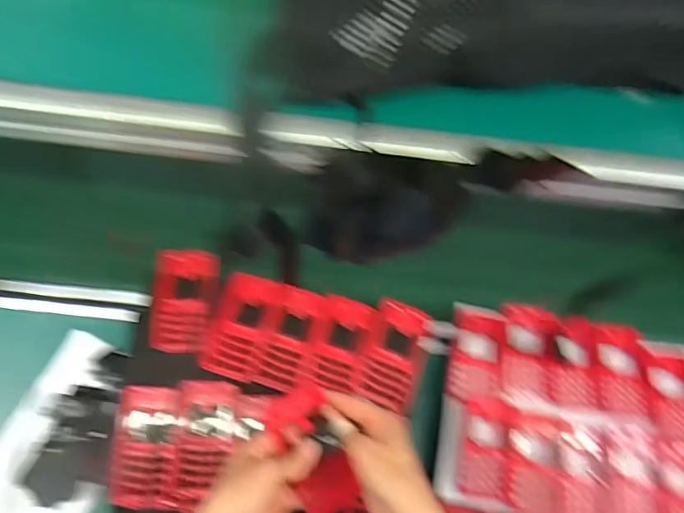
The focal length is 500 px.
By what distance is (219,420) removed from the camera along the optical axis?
578mm

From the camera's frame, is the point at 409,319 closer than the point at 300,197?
No

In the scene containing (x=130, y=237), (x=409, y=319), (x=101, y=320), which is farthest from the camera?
(x=130, y=237)

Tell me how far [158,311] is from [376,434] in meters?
0.302

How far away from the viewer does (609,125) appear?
0.338 metres

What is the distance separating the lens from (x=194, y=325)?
0.600 meters

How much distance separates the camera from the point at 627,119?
0.337m

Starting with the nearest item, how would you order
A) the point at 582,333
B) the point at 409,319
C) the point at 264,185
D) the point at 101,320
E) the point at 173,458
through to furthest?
the point at 264,185, the point at 173,458, the point at 409,319, the point at 582,333, the point at 101,320

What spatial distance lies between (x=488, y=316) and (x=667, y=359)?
0.276 meters

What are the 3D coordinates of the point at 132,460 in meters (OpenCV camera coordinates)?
(-0.235, 0.227, 0.549)

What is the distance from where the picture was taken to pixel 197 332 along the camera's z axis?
0.598m

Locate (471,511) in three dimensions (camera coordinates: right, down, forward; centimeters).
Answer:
(16.6, 33.0, 65.6)

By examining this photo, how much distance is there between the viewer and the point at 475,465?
0.660 metres

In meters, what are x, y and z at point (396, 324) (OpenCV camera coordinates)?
(0.066, 0.084, 0.627)

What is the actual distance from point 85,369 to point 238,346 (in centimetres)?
26.0

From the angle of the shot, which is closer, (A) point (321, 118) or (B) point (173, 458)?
(A) point (321, 118)

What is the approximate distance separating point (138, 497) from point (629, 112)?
58.6cm

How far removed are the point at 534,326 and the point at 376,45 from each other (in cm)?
54.7

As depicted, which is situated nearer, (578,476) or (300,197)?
(300,197)

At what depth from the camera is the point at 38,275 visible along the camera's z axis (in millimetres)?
896

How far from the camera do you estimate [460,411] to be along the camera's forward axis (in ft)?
2.184

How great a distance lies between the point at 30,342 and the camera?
30.71 inches

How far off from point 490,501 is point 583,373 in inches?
8.53
